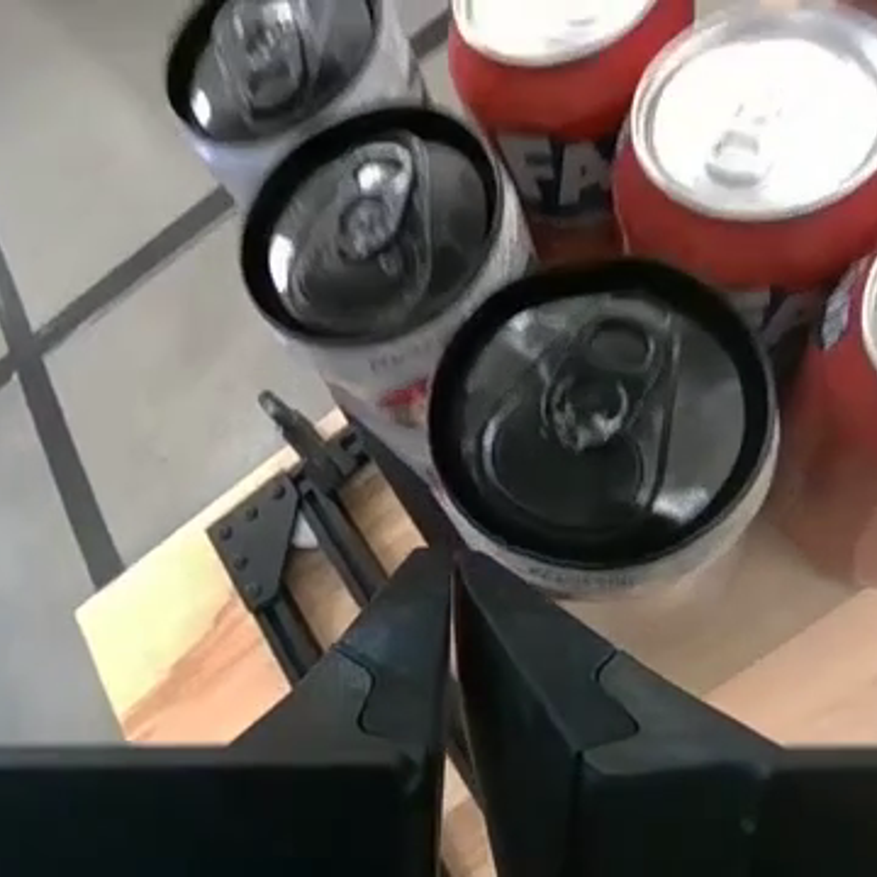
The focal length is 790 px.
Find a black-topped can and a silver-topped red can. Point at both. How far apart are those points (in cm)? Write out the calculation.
Black-topped can: at (383, 239), depth ≈ 14.8 cm
Silver-topped red can: at (768, 142), depth ≈ 16.4 cm
Difference in the image plane ≈ 8.5 cm
Depth difference = 16.4 - 14.8 = 1.6 cm
Distance = √(difference in the image plane² + depth difference²) = √(8.5² + 1.6²) = 8.6 cm
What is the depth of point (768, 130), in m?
0.166
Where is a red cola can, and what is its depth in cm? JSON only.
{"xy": [546, 59], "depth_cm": 19.0}
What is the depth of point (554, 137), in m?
0.205
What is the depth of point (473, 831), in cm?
37.6
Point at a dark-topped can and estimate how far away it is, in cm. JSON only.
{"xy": [281, 64], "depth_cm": 17.2}
